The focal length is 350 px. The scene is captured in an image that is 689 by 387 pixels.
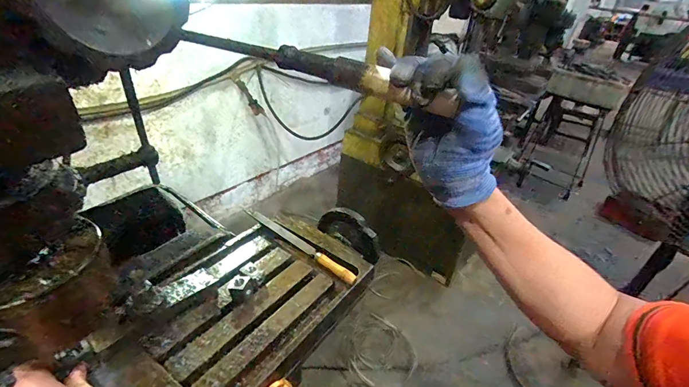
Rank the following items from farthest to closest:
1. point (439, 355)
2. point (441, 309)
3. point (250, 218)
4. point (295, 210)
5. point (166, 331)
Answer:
point (295, 210) → point (250, 218) → point (441, 309) → point (439, 355) → point (166, 331)

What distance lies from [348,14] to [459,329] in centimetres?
188.2

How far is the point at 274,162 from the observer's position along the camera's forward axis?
88.87 inches

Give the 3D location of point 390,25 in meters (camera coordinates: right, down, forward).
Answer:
(0.199, -0.733, 1.532)

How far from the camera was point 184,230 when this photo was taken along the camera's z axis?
0.601 m

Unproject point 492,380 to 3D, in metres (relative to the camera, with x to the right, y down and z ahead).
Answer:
(0.594, 0.753, 1.414)

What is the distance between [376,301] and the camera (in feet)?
5.175

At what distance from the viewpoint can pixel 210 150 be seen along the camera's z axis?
1.864m

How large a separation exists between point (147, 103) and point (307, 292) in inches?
52.00

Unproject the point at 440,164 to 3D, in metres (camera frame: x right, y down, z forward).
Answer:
(0.079, -0.024, 0.287)

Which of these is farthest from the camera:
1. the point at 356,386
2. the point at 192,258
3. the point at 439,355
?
the point at 439,355

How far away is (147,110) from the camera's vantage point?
148.8 cm

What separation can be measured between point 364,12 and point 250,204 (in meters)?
1.395

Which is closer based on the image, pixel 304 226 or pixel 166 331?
pixel 166 331

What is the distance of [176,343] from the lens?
0.469 m

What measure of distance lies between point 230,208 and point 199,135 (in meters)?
0.491

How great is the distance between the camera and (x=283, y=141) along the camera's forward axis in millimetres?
2313

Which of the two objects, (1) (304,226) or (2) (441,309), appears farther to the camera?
(2) (441,309)

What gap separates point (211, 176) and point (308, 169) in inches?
31.89

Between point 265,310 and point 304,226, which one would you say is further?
point 304,226

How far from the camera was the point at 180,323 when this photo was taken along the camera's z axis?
483 millimetres

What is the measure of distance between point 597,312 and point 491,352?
1.326m

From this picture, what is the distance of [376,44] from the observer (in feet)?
5.350
